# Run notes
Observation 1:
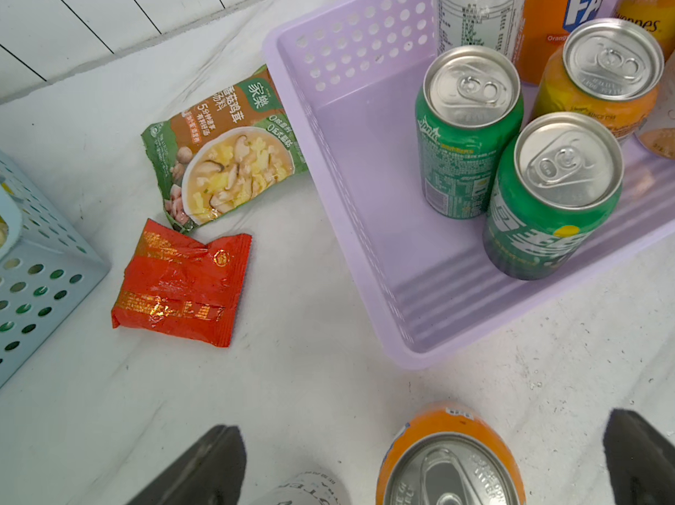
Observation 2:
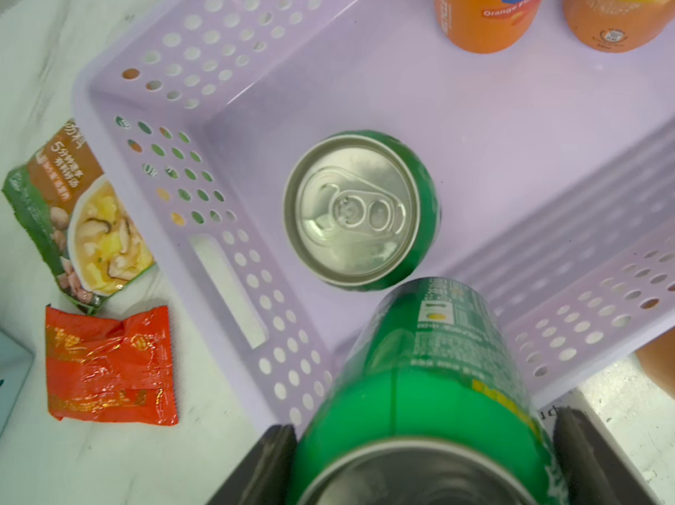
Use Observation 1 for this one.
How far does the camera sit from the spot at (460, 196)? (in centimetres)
24.3 cm.
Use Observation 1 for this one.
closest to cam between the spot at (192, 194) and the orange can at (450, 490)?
The orange can at (450, 490).
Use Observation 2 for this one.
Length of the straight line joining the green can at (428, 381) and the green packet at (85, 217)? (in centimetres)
29.6 cm.
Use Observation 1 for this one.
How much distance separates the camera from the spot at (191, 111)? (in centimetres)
36.0 cm.
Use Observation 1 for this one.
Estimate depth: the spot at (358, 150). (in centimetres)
31.7 cm.
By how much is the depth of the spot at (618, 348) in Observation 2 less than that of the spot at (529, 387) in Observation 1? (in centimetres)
9.5 cm.
